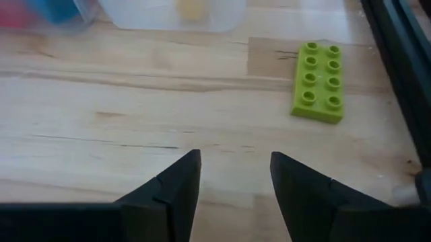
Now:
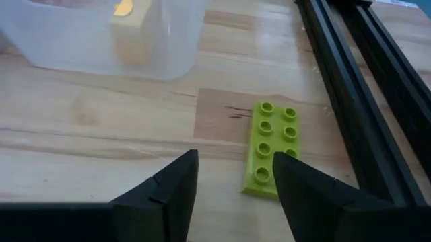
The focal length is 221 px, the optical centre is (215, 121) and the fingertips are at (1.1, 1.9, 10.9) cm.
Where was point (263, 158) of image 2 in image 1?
[309, 86]
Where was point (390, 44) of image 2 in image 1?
out of view
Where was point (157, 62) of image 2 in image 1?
[212, 16]
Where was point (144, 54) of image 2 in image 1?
[199, 12]
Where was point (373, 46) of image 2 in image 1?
out of view
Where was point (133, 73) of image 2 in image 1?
[192, 28]
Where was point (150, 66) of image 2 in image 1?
[205, 21]
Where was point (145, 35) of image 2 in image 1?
out of view
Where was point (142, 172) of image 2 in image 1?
[209, 100]
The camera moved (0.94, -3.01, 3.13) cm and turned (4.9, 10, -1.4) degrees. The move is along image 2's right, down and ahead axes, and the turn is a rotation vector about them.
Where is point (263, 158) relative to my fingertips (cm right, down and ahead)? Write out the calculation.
Same point in image 1: (309, 86)
Lens distortion: small
Corrected for the turn = (309, 86) rotated by (-4.9, -10, 1.4) degrees = (266, 108)
Shift in y = 108 - 158 = -50 px
Pixels from centre = 108 - 121 = -13 px
Depth = (focal length × move down - pixels from centre × move ahead) / shift = (221 × (-3.01) - (-13) × 3.13) / (-50) = (-665.21 - (-40.69)) / (-50) = -624.52 / (-50) = 12.5 cm
Right of the camera = (x - centre x) × depth / focal length = (263 - 215) × 12.5 / 221 = 2.7 cm
Down from the camera = (y - centre y) × depth / focal length = (158 - 121) × 12.5 / 221 = 2.1 cm
Offset = (right, down, depth) - fingertips = (2.7, 2.1, 12.5) - (1.1, 1.9, 10.9) = (1.6, 0.2, 1.6) cm
Is that point where the fingertips would close? maybe
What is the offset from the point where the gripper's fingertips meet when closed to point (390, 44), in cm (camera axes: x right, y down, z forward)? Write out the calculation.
Same point in image 1: out of view, so can't triangulate
Estimated depth ≈ 19.9 cm
Right of the camera ≈ 15.9 cm
Down from the camera ≈ -7.0 cm
Offset = (right, down, depth) - fingertips = (15.9, -7.0, 19.9) - (1.1, 1.9, 10.9) = (14.8, -8.9, 9.0) cm
Is that point where the fingertips would close? no
